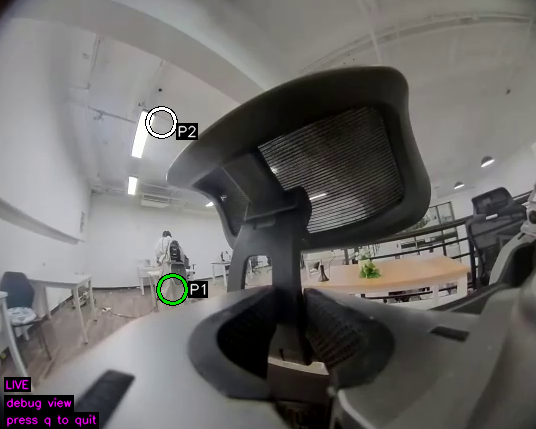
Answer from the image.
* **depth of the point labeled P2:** 2.13 meters
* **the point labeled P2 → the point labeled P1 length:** 2.82 meters
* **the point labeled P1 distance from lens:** 2.10 meters
